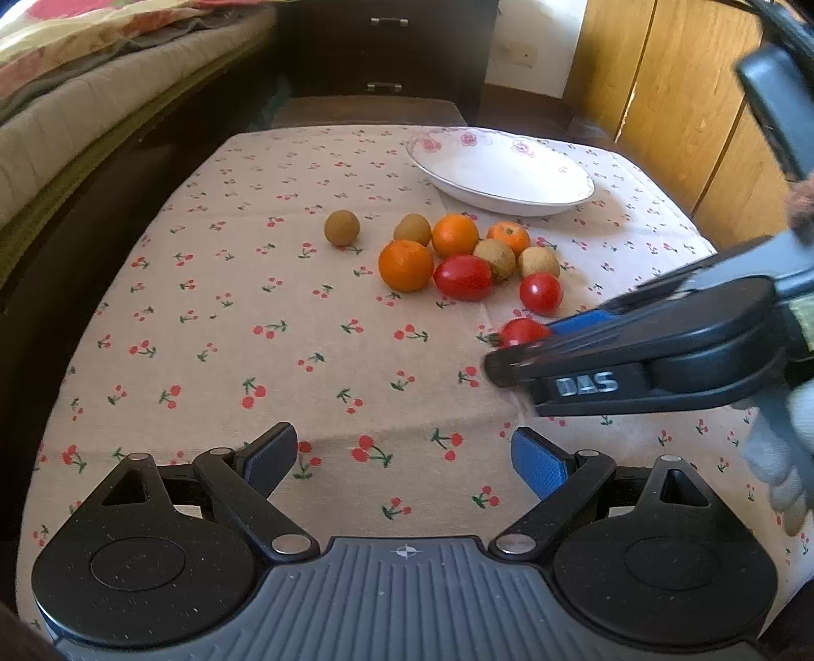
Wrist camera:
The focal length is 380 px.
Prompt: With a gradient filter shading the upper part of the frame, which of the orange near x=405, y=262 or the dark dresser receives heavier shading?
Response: The dark dresser

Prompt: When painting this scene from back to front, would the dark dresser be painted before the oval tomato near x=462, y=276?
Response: Yes

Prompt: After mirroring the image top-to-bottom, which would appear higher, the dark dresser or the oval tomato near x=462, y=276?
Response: The oval tomato

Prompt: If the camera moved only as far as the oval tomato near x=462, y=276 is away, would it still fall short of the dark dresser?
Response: Yes

